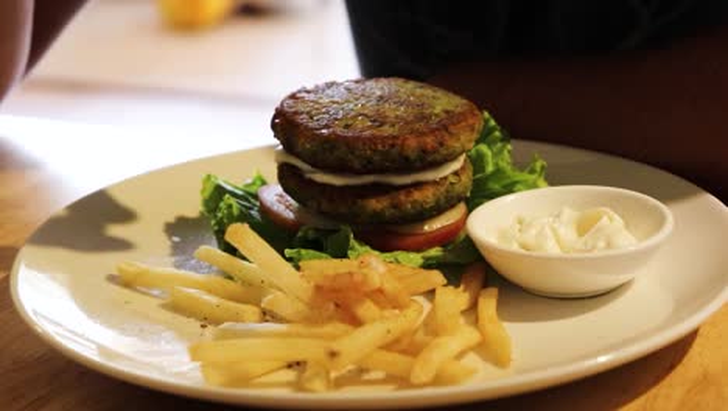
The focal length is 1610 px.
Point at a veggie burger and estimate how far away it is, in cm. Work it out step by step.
Pixel: (374, 161)
Edges: (276, 158), (470, 164)
Size in pixels = sqrt((470 - 276)^2 + (164 - 158)^2) = 194 px
Real size ≈ 7.9 cm
Depth = focal length * real size / size in pixels = 1610 * 7.9 / 194 = 65.6 cm
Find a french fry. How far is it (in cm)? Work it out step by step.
Pixel: (185, 281)
Edges: (117, 270), (263, 295)
Size in pixels = sqrt((263 - 117)^2 + (295 - 270)^2) = 148 px
Real size ≈ 5.7 cm
Depth = focal length * real size / size in pixels = 1610 * 5.7 / 148 = 62.0 cm
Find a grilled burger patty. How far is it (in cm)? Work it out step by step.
Pixel: (375, 125)
Edges: (271, 125), (481, 126)
Size in pixels = sqrt((481 - 271)^2 + (126 - 125)^2) = 210 px
Real size ≈ 8.5 cm
Depth = focal length * real size / size in pixels = 1610 * 8.5 / 210 = 65.2 cm
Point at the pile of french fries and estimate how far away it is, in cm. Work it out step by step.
Pixel: (329, 315)
Edges: (120, 281), (509, 337)
Size in pixels = sqrt((509 - 120)^2 + (337 - 281)^2) = 393 px
Real size ≈ 13.7 cm
Depth = focal length * real size / size in pixels = 1610 * 13.7 / 393 = 56.1 cm
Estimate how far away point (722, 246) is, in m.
0.62
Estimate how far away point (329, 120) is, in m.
0.66
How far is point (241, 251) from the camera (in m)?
0.60
